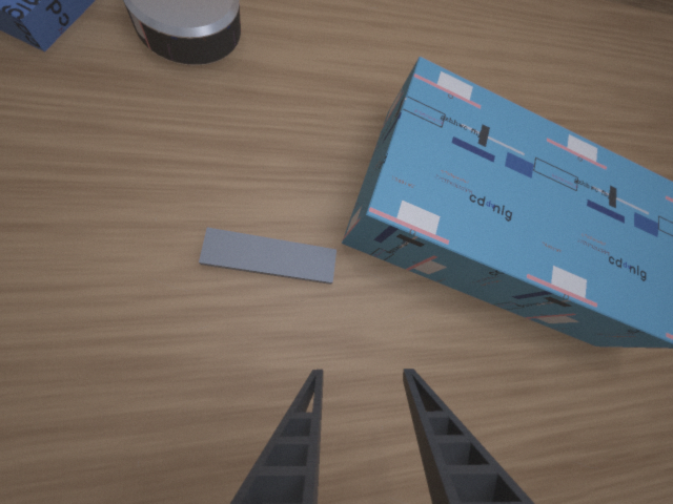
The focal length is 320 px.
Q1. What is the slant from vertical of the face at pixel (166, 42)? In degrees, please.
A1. 0

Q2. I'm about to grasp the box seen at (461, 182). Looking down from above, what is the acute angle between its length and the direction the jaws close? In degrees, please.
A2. 20

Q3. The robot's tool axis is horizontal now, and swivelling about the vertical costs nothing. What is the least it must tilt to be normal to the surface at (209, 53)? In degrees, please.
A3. 0

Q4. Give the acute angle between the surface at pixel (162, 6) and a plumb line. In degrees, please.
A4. 90

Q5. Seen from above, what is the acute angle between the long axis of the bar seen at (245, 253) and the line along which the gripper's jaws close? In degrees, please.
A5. 7

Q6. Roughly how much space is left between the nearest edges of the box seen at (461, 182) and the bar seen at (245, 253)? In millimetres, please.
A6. 9

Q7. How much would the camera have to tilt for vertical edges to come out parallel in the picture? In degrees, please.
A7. 70

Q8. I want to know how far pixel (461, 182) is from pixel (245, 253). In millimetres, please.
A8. 159

